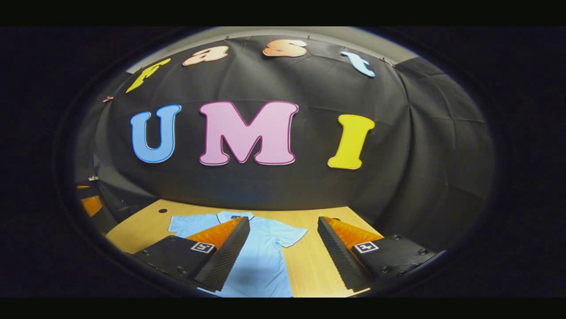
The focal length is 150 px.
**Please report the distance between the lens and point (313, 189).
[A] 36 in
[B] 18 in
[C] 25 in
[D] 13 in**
C

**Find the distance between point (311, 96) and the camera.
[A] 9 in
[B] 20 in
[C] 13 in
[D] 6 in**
B

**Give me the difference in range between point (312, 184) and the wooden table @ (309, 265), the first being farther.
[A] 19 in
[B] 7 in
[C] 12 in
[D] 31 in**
C

